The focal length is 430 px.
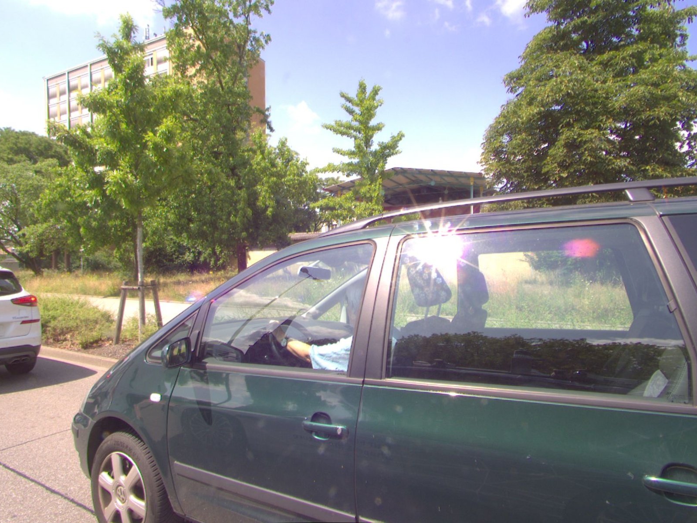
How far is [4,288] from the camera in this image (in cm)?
584

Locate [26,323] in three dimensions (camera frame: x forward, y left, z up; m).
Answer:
(5.70, 4.48, -0.83)

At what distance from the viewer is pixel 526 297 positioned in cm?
144

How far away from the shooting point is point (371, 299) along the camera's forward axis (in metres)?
1.98

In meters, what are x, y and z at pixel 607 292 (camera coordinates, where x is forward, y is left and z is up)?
(1.42, -0.83, -0.10)

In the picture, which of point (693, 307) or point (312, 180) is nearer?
point (693, 307)

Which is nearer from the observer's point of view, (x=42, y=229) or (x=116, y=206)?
(x=116, y=206)

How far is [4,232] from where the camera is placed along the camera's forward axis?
26413 mm

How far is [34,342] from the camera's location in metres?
5.79

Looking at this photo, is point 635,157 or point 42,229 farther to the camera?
point 42,229

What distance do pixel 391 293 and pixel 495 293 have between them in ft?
1.19

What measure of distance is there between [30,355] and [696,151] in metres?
23.9

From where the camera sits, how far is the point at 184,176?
832cm

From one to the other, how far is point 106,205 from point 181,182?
60.6 inches

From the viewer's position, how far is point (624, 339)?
8.31 feet

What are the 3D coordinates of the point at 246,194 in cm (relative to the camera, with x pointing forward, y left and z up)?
(1916, 461, 292)

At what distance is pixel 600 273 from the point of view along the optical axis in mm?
1450

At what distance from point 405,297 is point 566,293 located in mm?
563

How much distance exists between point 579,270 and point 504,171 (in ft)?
44.5

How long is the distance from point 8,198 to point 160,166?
30130 millimetres

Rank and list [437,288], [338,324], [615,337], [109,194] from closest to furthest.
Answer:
1. [437,288]
2. [615,337]
3. [338,324]
4. [109,194]

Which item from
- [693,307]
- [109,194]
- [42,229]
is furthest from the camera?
[42,229]

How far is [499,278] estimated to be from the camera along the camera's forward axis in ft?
5.07
